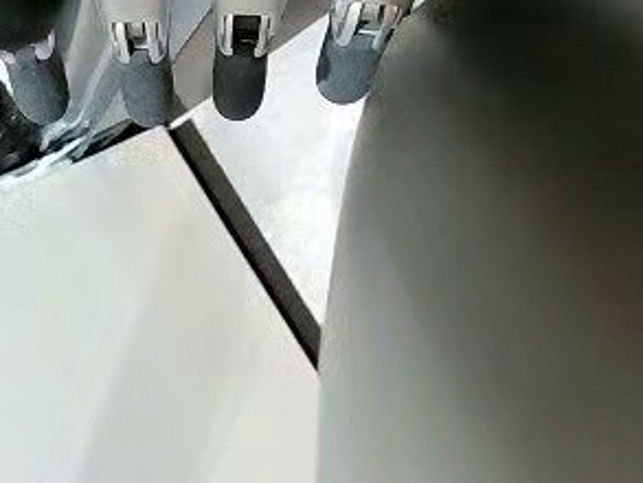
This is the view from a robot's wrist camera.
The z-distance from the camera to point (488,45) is 5.6 in.
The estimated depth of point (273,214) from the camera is 29.0 in.
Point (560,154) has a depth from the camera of 4.6 in.
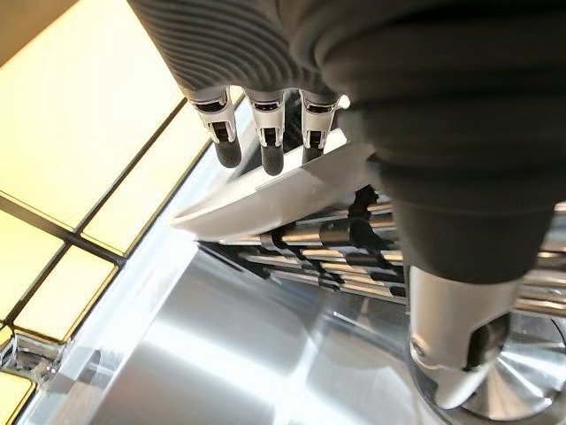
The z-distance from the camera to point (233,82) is 3.6 in.
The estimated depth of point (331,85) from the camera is 2.4 in.
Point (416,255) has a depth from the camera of 2.7 in.
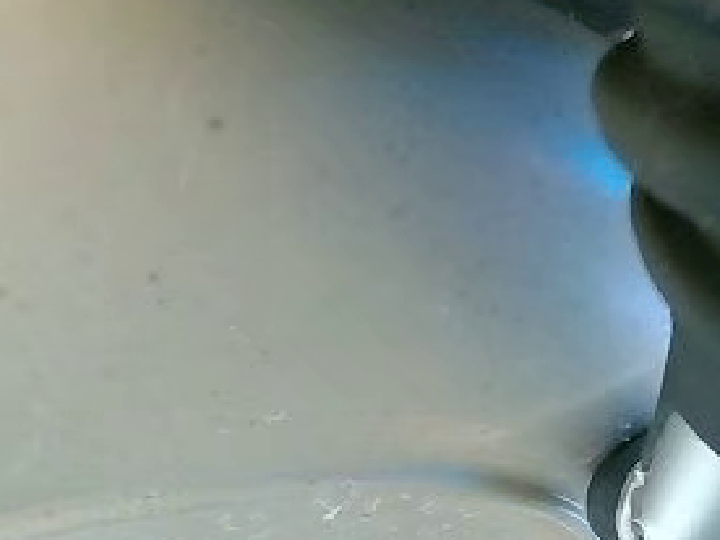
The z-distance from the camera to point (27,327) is 3.4 in.
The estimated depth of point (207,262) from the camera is 3.4 in.
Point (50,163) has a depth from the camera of 3.3 in.
